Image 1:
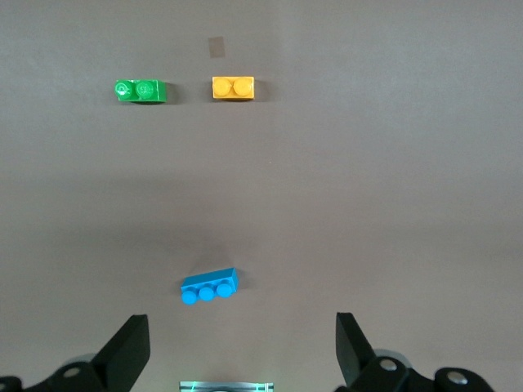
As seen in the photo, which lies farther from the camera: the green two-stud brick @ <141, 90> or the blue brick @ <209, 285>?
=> the blue brick
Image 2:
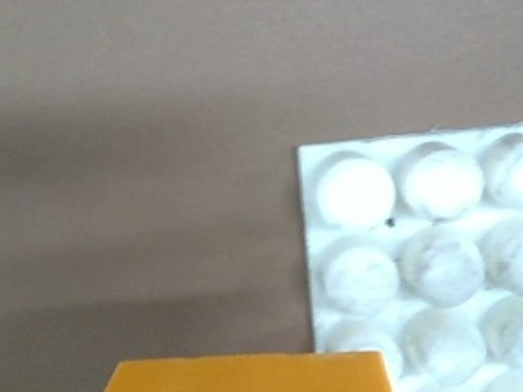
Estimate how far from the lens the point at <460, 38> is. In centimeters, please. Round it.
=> 25 cm
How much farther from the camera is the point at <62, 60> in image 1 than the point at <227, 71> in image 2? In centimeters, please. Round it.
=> 26 cm
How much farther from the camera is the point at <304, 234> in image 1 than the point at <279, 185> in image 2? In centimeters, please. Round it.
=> 32 cm
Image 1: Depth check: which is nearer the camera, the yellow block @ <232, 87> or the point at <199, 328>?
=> the yellow block @ <232, 87>
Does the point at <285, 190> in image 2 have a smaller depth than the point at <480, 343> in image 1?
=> yes
